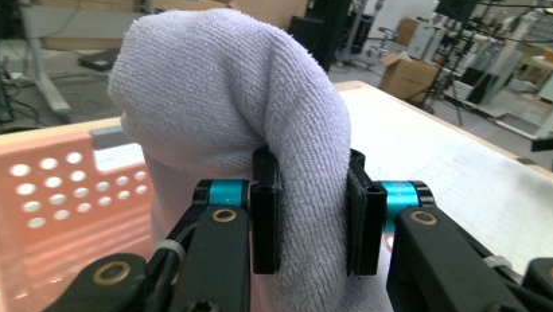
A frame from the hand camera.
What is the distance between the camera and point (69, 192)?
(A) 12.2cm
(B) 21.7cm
(B)
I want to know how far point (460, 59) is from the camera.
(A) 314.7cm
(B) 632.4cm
(A)
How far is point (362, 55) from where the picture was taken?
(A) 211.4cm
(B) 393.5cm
(B)
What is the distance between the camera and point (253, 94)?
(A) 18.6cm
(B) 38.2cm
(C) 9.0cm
(C)
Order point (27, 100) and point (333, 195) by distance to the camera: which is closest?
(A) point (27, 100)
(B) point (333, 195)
(B)
